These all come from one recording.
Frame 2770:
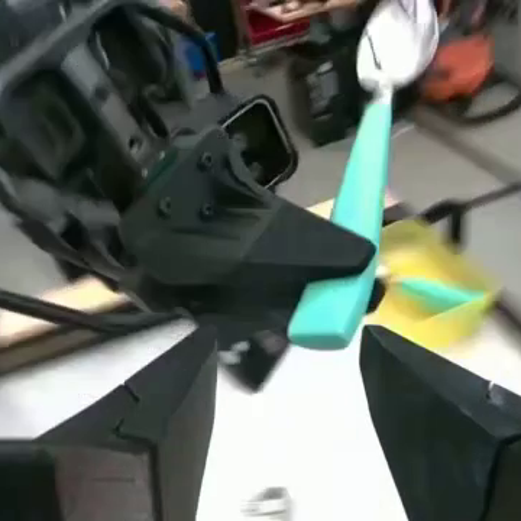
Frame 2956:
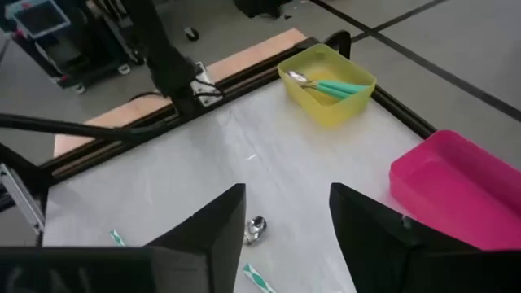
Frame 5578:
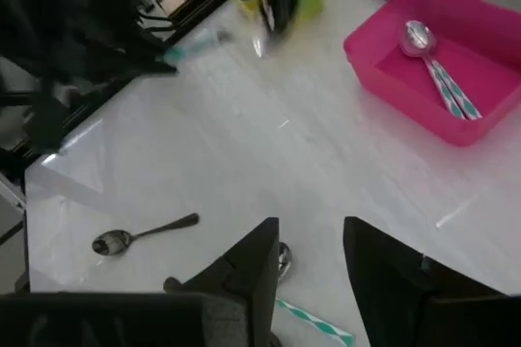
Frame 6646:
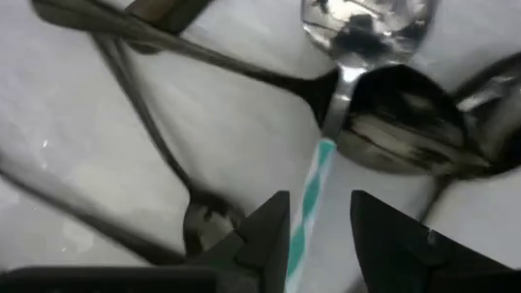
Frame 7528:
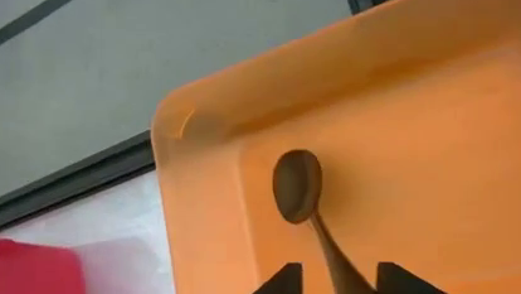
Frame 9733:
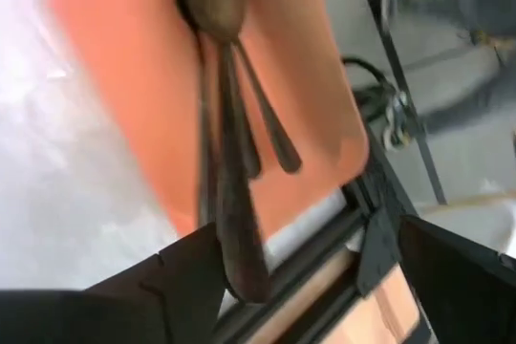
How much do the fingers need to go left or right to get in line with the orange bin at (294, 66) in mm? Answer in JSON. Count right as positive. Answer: {"right_mm": -4}
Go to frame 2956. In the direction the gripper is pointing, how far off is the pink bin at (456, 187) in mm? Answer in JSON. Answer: {"value_mm": 270}
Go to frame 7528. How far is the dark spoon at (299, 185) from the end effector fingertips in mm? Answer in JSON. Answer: {"value_mm": 113}
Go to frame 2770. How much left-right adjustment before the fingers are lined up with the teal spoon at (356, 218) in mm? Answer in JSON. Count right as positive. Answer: {"right_mm": 27}
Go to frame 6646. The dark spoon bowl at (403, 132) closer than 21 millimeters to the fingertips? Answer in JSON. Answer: {"value": false}
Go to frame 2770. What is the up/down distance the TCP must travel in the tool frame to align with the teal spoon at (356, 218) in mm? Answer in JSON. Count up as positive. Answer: {"up_mm": 16}
